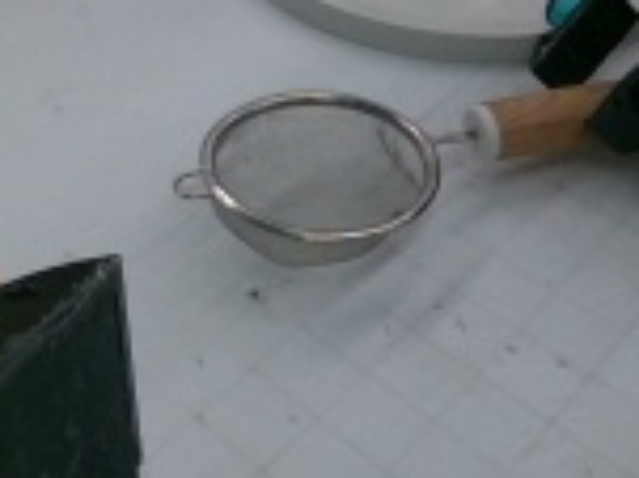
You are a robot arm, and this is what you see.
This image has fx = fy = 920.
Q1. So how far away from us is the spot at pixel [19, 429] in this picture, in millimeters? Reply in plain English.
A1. The depth of the spot at pixel [19, 429] is 74mm.

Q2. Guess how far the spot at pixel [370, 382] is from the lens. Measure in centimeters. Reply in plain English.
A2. From the viewpoint of this photo, the spot at pixel [370, 382] is 24.8cm away.

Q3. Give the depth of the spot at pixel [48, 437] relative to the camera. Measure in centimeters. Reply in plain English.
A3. In this image, the depth of the spot at pixel [48, 437] is roughly 7.8cm.

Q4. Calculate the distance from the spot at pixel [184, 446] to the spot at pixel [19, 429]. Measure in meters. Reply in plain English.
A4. The spot at pixel [19, 429] lies at a distance from the spot at pixel [184, 446] of about 0.167m.

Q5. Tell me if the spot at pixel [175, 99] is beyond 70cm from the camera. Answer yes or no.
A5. No.

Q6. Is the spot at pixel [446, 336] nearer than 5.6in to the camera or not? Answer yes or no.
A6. No.

